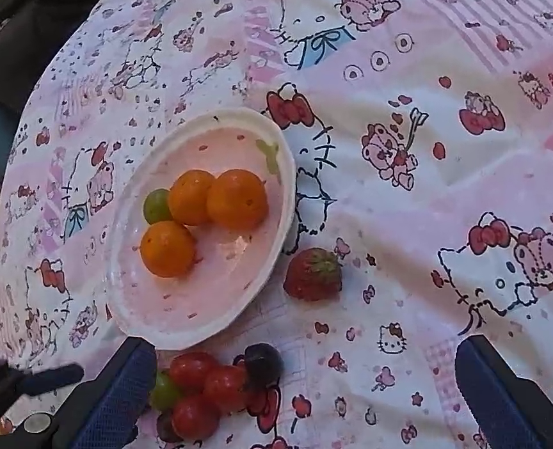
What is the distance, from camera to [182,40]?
0.457 m

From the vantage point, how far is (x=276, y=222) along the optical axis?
272mm

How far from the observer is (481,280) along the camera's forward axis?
16.5 centimetres

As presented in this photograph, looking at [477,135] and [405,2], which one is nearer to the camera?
[477,135]

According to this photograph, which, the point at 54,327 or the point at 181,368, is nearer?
the point at 181,368

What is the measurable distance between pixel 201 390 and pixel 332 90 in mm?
225

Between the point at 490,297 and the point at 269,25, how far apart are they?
319 mm

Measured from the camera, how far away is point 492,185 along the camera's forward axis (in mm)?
189

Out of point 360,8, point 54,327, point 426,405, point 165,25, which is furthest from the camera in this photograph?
point 165,25

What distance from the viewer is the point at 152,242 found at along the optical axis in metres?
0.289

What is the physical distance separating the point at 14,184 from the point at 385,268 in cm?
53.4

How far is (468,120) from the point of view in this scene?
0.690 feet

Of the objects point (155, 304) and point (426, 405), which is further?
point (155, 304)

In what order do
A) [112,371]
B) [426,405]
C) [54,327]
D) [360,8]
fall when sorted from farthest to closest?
[54,327]
[360,8]
[426,405]
[112,371]

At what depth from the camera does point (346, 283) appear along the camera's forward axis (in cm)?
22.6

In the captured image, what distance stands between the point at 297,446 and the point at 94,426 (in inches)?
5.86

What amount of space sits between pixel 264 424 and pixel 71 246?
307mm

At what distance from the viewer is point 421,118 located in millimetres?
224

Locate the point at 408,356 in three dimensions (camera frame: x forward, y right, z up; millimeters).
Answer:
(183, 66, -67)

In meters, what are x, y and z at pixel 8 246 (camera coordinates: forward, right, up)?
(0.452, -0.369, -0.028)

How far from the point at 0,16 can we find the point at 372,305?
4.339 feet

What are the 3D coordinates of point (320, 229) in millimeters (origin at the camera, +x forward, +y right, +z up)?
(241, 27, -3)

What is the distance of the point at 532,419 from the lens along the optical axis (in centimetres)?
6.3
